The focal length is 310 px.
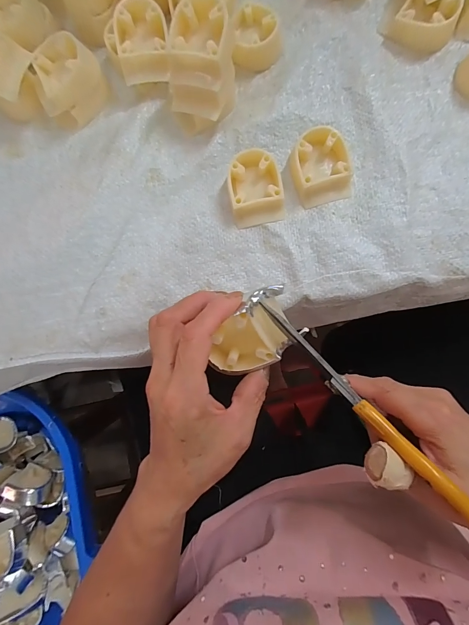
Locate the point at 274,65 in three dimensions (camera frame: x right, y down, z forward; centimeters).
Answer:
(3.8, -23.7, 30.2)

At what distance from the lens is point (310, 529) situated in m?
0.236

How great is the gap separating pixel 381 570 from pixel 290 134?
350 mm

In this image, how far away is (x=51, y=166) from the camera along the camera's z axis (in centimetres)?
30.4

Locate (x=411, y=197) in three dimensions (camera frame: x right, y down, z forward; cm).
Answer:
(15.4, -10.1, 27.5)

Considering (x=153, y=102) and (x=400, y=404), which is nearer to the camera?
(x=400, y=404)

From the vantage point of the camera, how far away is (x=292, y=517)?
243 millimetres

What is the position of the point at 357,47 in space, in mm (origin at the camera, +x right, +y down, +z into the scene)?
(114, -245, 292)

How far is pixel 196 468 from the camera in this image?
191 millimetres

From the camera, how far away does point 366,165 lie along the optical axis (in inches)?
11.17

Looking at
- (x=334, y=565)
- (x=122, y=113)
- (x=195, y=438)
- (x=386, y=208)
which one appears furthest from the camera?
(x=122, y=113)

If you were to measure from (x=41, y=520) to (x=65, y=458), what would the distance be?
20.5 cm

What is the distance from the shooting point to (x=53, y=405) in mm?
1001

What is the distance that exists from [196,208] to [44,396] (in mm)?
986

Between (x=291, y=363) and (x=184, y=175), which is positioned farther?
(x=291, y=363)

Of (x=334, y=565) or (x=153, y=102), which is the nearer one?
(x=334, y=565)

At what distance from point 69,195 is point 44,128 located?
8.1 centimetres

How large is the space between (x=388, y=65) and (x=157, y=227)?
26.0 centimetres

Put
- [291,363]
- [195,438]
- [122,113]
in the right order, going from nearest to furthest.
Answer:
1. [195,438]
2. [122,113]
3. [291,363]

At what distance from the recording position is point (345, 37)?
0.293m

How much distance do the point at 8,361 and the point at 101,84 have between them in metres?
0.272

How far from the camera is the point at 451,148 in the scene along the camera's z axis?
28.0cm

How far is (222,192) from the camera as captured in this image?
290mm
